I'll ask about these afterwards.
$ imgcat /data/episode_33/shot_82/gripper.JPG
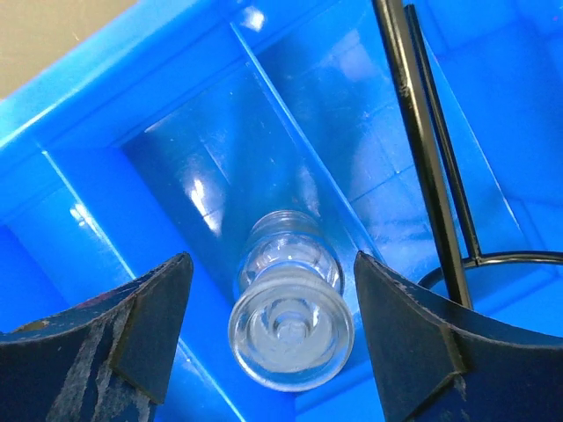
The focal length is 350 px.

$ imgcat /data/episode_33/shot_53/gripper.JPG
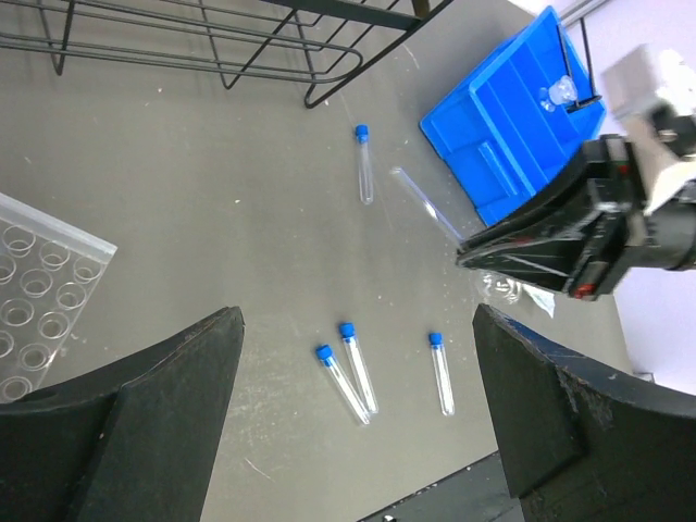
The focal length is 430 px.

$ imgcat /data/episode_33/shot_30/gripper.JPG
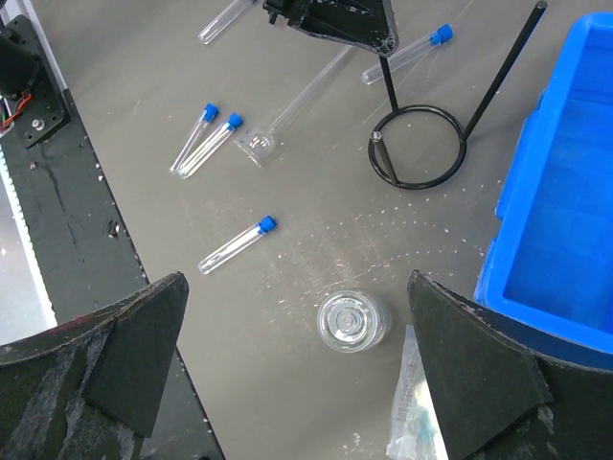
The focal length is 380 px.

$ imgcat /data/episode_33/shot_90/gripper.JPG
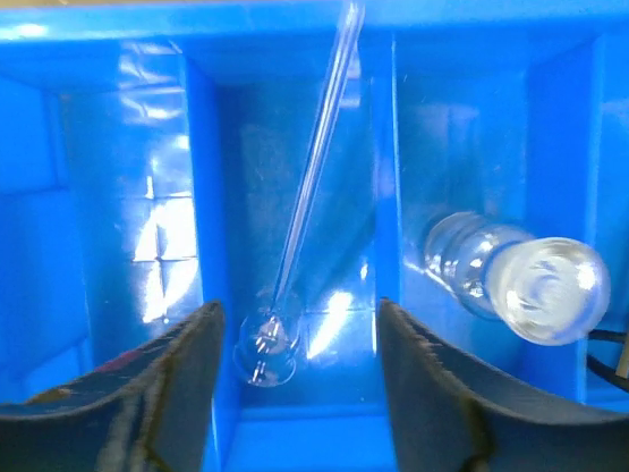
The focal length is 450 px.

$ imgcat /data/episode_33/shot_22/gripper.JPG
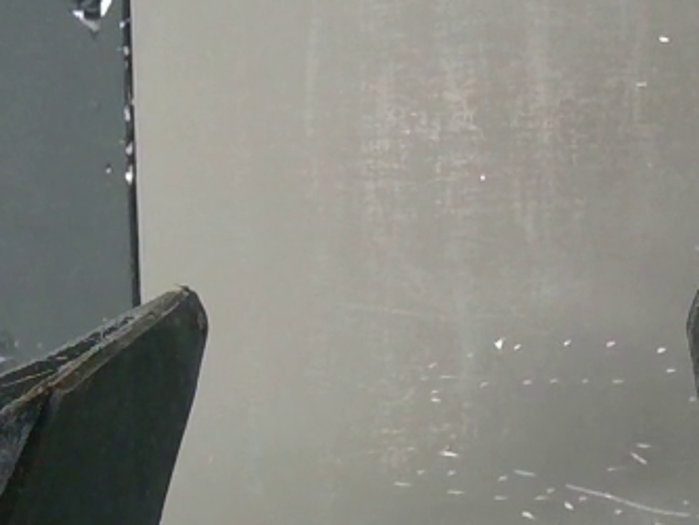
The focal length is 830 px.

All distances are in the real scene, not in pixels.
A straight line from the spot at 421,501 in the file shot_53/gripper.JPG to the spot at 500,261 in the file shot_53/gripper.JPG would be 252 mm long.
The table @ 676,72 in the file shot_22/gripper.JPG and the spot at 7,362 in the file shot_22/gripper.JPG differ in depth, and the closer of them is the table @ 676,72 in the file shot_22/gripper.JPG.
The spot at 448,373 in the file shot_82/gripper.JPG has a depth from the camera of 68 mm.
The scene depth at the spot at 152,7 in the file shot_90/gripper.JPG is 148 mm.
